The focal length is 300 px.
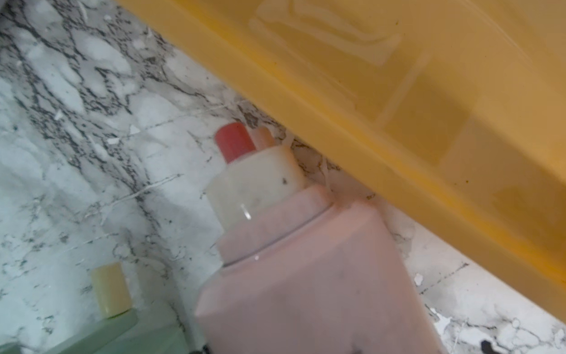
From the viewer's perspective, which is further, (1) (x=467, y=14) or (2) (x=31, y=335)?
(2) (x=31, y=335)

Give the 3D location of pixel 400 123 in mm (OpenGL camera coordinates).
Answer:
(57, 24, -138)

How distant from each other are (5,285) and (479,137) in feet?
0.742

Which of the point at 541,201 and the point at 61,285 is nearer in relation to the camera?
the point at 541,201

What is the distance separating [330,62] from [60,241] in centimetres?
14.2

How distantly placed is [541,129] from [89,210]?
8.51 inches

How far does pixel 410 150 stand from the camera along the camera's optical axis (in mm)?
137

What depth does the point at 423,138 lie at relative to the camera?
13.7 cm

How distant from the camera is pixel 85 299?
15.4 centimetres

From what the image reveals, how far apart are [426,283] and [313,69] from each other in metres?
0.111

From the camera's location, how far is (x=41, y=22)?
153 millimetres

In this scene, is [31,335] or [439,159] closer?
[439,159]

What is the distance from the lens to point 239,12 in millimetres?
145

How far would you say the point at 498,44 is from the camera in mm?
133

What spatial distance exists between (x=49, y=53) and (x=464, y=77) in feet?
0.606

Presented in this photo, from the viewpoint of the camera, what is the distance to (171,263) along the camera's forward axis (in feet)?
0.493

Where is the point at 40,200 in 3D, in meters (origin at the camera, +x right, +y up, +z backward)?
(-0.103, -0.010, -0.155)

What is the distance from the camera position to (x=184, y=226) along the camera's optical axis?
0.490 feet

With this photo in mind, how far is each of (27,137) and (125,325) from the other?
88 mm

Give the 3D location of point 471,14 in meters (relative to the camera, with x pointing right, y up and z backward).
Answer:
(0.090, 0.072, -0.134)

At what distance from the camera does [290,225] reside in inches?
2.90
